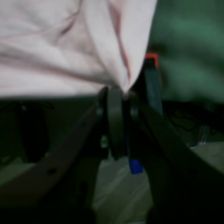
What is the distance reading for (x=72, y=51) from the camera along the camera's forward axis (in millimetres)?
136

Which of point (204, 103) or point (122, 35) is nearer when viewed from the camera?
point (122, 35)

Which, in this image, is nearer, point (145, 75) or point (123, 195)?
point (145, 75)

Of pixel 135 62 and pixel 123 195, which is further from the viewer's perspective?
pixel 123 195

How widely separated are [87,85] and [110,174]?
1.06 metres

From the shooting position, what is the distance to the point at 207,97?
0.597 feet

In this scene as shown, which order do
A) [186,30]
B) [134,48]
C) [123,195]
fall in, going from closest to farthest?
[134,48] < [186,30] < [123,195]

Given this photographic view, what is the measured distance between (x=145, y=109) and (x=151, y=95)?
0.199 ft

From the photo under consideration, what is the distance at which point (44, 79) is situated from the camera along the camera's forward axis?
0.459 ft

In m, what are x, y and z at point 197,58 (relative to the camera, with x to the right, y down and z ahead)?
(0.087, -0.054, 0.167)

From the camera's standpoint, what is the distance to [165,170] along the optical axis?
66mm

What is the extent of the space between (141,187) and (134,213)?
0.22 m

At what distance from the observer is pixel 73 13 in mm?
131

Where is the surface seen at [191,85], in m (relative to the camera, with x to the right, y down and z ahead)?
(0.084, -0.028, 0.175)

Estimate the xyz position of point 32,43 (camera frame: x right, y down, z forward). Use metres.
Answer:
(-0.060, -0.052, 0.133)

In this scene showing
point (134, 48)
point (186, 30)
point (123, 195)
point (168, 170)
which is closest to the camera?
point (168, 170)

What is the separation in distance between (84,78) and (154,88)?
6.1 centimetres

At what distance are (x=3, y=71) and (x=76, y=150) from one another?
11.0cm

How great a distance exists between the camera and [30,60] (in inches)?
5.36

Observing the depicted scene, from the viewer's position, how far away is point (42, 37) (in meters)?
0.13

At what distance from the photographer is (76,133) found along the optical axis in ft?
0.26

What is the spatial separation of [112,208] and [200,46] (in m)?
1.26

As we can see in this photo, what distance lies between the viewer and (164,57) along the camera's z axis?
0.533 feet
